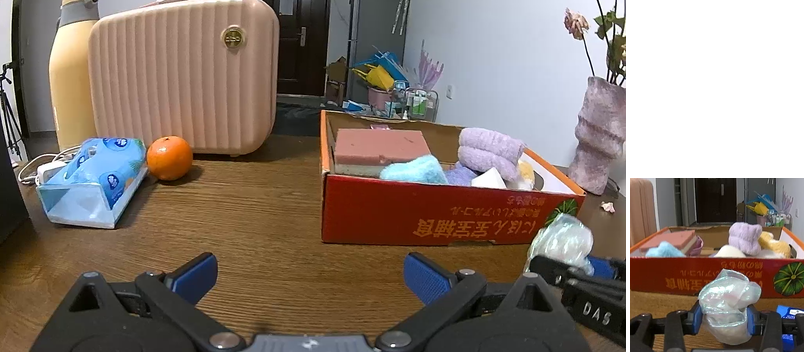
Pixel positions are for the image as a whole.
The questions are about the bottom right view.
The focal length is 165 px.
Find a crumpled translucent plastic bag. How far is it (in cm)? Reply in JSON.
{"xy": [730, 296], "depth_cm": 12.5}
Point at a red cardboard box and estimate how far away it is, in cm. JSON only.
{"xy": [679, 274], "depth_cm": 24.8}
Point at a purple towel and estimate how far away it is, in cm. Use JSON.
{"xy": [745, 238], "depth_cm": 27.4}
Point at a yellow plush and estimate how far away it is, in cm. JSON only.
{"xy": [774, 243], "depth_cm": 32.1}
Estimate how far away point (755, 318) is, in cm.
10.3
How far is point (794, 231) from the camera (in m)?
1.743
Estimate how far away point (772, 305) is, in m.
0.239
